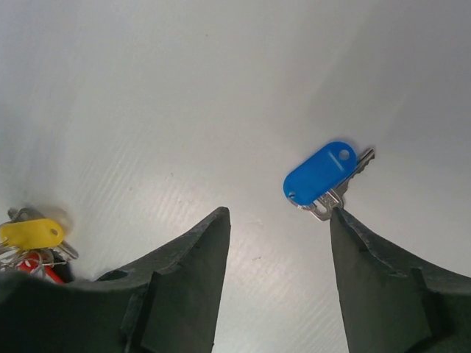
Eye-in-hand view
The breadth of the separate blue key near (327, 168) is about 0.02 metres.
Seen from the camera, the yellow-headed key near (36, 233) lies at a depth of 0.22 metres.
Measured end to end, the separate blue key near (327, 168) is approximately 0.05 metres.
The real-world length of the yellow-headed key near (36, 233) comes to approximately 0.04 metres.
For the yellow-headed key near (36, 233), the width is 0.02 metres.
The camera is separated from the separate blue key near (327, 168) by 0.19 metres.
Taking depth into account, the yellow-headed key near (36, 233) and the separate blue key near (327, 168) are 0.21 metres apart.
